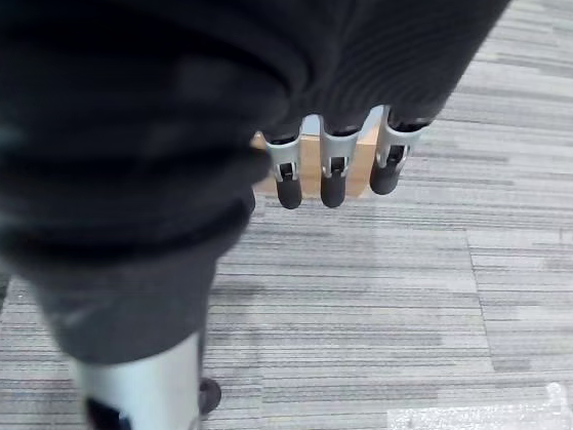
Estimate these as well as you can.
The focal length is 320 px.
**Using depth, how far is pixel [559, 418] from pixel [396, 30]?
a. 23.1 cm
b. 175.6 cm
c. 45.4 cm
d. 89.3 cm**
d. 89.3 cm

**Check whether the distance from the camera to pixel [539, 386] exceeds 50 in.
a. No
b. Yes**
a. No

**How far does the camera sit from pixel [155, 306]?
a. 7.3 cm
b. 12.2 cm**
a. 7.3 cm

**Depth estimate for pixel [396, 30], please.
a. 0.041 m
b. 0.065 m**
b. 0.065 m

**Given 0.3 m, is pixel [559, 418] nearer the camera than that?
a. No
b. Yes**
a. No

